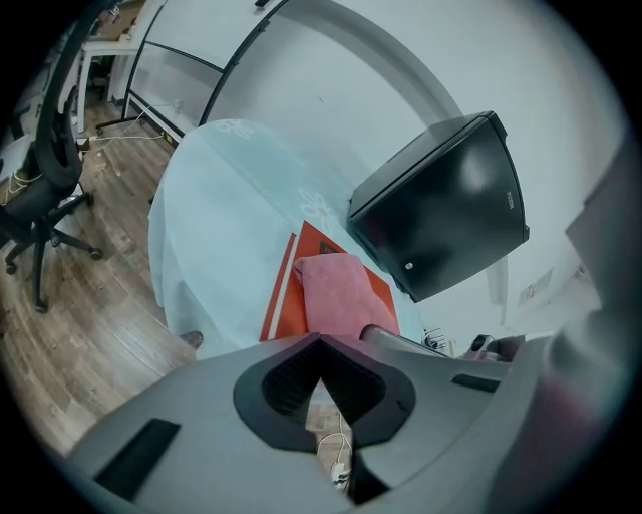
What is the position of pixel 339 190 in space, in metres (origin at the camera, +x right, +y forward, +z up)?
(0.081, 0.578, 0.271)

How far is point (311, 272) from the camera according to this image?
6.59 inches

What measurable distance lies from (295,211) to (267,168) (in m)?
0.130

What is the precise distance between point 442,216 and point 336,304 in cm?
34.4

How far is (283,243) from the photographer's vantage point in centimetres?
21.8

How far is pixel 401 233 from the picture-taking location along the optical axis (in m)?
0.350

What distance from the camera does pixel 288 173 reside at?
35.3 cm

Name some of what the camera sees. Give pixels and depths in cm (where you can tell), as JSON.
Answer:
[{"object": "cloth", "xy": [341, 293], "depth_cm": 16.0}, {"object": "book", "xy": [290, 304]}]

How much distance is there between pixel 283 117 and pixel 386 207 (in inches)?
33.50

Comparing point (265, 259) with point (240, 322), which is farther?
point (265, 259)

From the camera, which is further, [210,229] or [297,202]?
[297,202]

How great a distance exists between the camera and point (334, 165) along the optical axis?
0.800 m

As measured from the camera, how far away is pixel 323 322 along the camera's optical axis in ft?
0.486

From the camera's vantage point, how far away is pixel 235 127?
0.298 meters

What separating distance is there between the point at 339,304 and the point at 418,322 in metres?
0.457

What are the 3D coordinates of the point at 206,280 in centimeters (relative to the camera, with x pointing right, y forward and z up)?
(-10.7, 12.2, -2.2)

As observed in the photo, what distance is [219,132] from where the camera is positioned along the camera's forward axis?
244 mm

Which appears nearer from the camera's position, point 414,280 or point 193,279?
point 193,279
